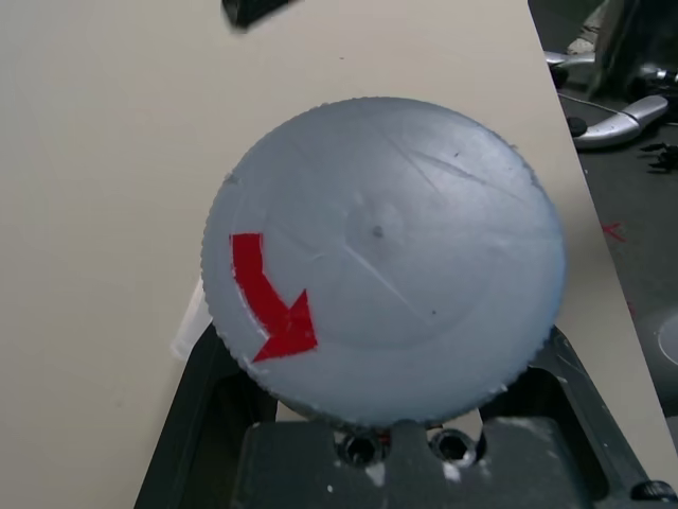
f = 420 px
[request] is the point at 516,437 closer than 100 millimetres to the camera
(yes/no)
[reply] yes
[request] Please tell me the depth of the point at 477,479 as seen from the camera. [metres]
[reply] 0.056 metres
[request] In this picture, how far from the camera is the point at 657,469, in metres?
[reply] 0.216 metres
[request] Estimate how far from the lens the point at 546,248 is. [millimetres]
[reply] 69 millimetres
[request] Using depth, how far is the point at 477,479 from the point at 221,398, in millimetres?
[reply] 49 millimetres
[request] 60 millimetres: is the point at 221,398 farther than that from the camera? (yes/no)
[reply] yes
